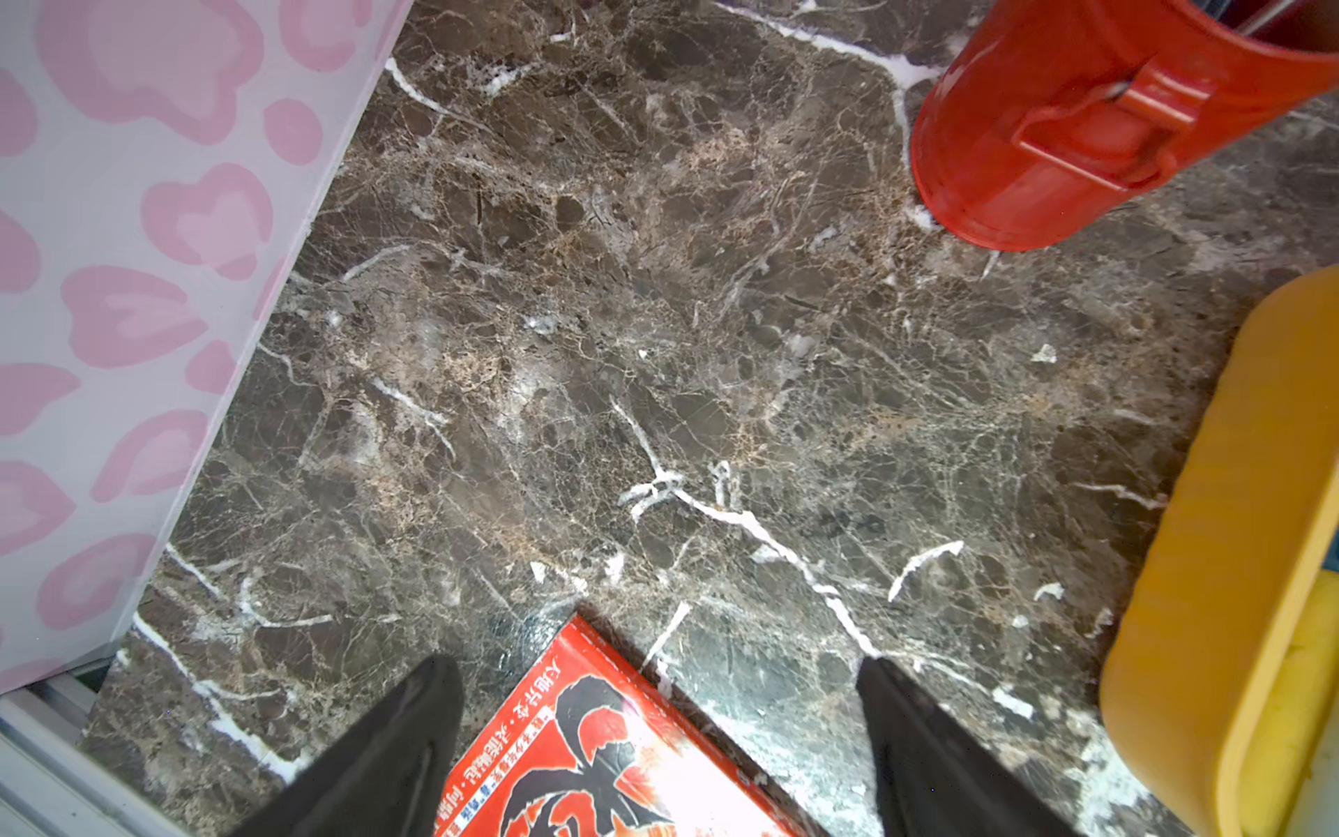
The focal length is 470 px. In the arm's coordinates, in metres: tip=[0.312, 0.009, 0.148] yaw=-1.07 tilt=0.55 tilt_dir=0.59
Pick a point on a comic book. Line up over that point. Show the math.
Comic book: at (588, 759)
Going straight down, the gripper lands at: (673, 548)
Offset right in the picture ~ -0.039 m
Offset up in the picture ~ -0.088 m
Picture right, in the arm's axes = (cos(yaw), sin(yaw)) = (cos(-1.07), sin(-1.07)) = (0.480, -0.877)
Picture up, in the arm's axes = (-sin(yaw), cos(yaw)) = (0.877, 0.480)
Move = offset right * picture right + offset up * picture up = -0.039 * (0.480, -0.877) + (-0.088) * (0.877, 0.480) = (-0.096, -0.008) m
Target = tip + move = (0.312, 0.009) + (-0.096, -0.008) = (0.216, 0.001) m
Length of the move = sqrt((-0.096)**2 + (-0.008)**2) = 0.096 m
Lined up before moving (within 0.02 m)? 0.096 >= 0.02, so no
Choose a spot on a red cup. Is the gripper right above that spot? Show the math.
Red cup: at (1090, 94)
Going straight down, the gripper lands at: (673, 548)
Offset right in the picture ~ 0.121 m
Offset up in the picture ~ 0.138 m
Picture right, in the arm's axes = (cos(yaw), sin(yaw)) = (cos(-1.07), sin(-1.07)) = (0.480, -0.877)
Picture up, in the arm's axes = (-sin(yaw), cos(yaw)) = (0.877, 0.480)
Move = offset right * picture right + offset up * picture up = 0.121 * (0.480, -0.877) + 0.138 * (0.877, 0.480) = (0.179, -0.040) m
Target = tip + move = (0.312, 0.009) + (0.179, -0.040) = (0.491, -0.031) m
Length of the move = sqrt(0.179**2 + (-0.040)**2) = 0.183 m
Lined up (within 0.02 m)? 0.183 >= 0.02, so no
